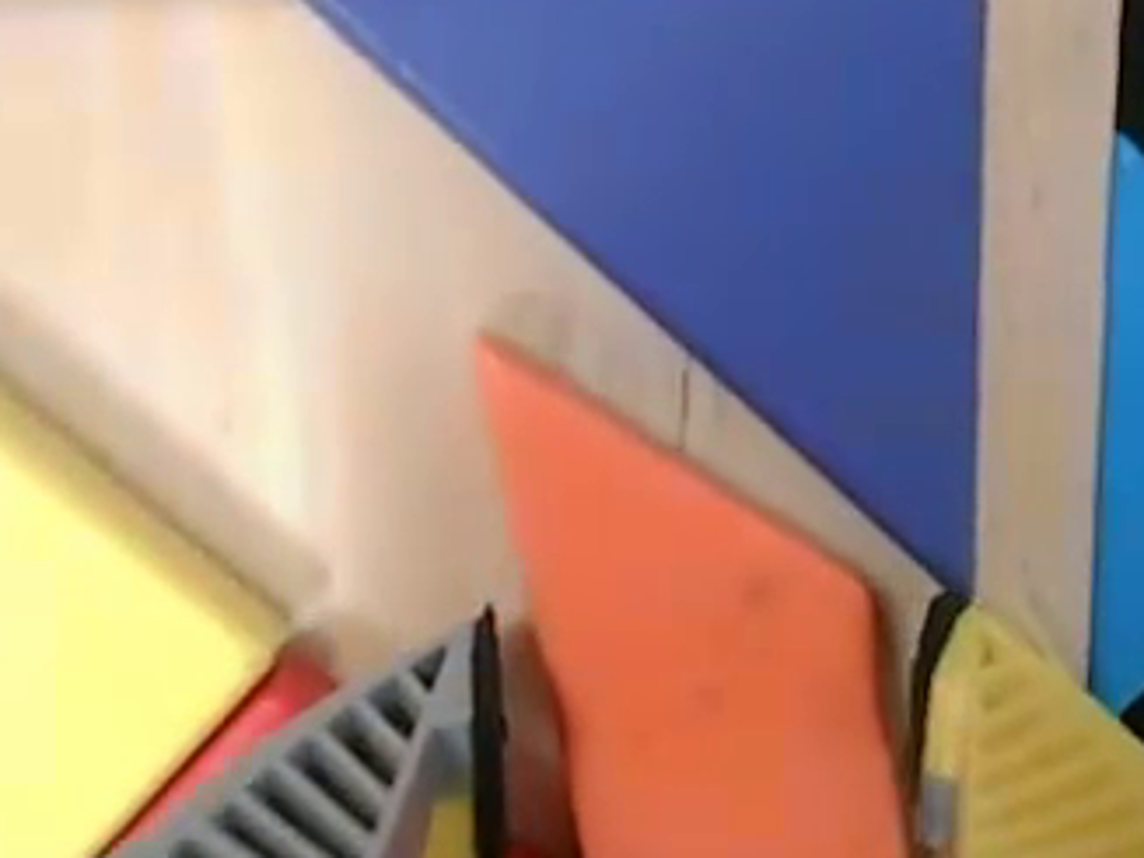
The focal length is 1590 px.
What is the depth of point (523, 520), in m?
0.124
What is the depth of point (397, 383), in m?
0.125
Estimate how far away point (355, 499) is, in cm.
12.8
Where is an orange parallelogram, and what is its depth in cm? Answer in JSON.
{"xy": [701, 604], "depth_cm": 12.6}
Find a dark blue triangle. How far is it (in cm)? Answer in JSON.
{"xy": [722, 134], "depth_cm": 11.9}
